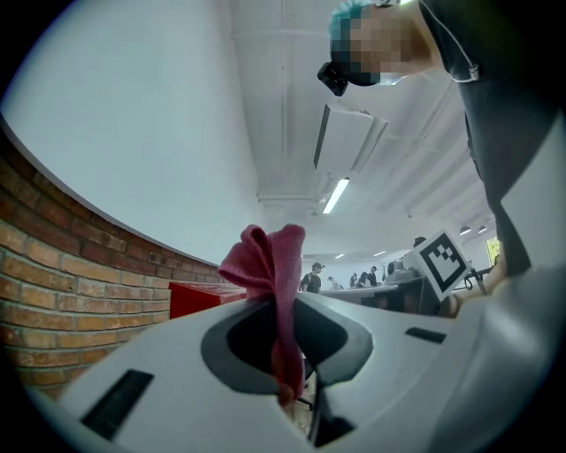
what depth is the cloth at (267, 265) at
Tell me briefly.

Estimated at 0.10m.

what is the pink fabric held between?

it's held between the dark jaws of the gripper.

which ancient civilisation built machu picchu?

machu picchu was built by the inca.

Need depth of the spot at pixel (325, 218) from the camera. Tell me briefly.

About 3.63m from the camera.

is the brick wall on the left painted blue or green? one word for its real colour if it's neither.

orange

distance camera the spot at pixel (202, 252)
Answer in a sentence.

The depth is 0.69m.

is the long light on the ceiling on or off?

the long ceiling light is on.

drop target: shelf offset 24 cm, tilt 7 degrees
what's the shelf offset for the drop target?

the shelf offset is 24 cm.

